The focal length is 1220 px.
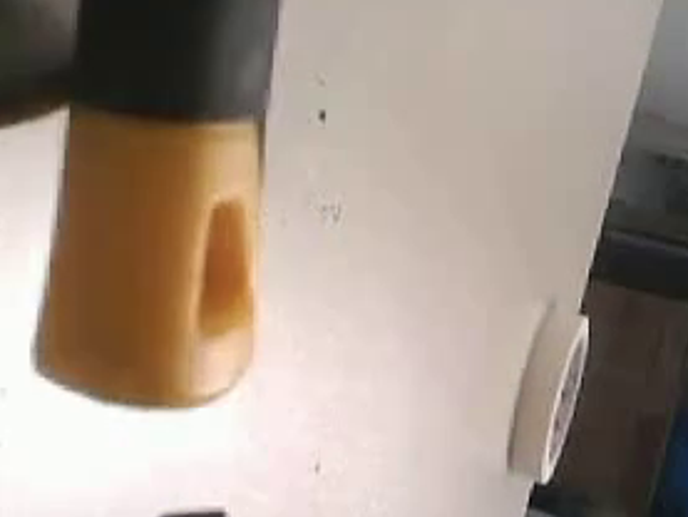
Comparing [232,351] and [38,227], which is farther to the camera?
[38,227]

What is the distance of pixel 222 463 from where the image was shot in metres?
0.274

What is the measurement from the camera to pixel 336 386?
34.3 cm

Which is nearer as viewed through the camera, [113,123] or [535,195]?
[113,123]

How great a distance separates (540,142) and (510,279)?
0.213 feet

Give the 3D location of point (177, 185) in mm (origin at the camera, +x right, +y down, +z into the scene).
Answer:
(-17, -7, 126)

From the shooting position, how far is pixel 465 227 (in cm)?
44.9

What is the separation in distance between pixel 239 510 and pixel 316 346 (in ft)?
0.159

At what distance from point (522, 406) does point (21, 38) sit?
56.5cm

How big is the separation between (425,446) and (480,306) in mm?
68

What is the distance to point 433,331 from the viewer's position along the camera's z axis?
438 millimetres

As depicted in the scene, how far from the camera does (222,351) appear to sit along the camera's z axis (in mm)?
134

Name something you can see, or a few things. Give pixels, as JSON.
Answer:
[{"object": "small white ring", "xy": [550, 401]}]

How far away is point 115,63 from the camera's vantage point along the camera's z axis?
0.407 feet

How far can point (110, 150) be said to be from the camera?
0.126 meters

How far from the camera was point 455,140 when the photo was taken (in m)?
0.402

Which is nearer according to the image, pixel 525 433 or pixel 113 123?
pixel 113 123

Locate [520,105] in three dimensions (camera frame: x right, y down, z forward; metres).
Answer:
(0.071, -0.061, 0.487)
